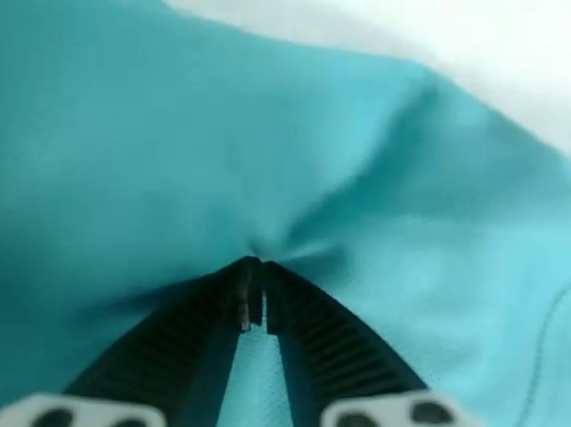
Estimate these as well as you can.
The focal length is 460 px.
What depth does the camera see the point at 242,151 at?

Close to 130 millimeters.

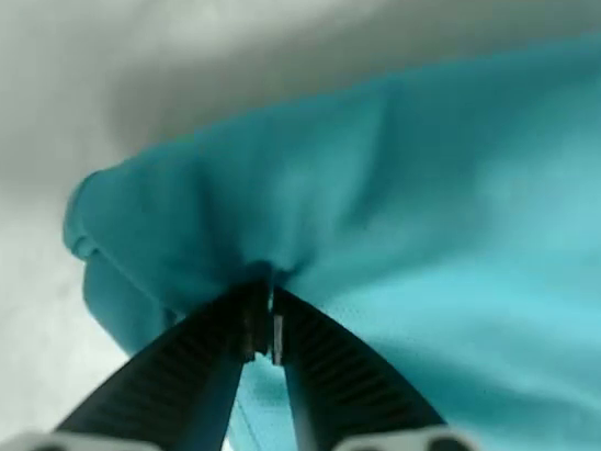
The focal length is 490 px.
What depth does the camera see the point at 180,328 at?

Close to 113 millimeters.

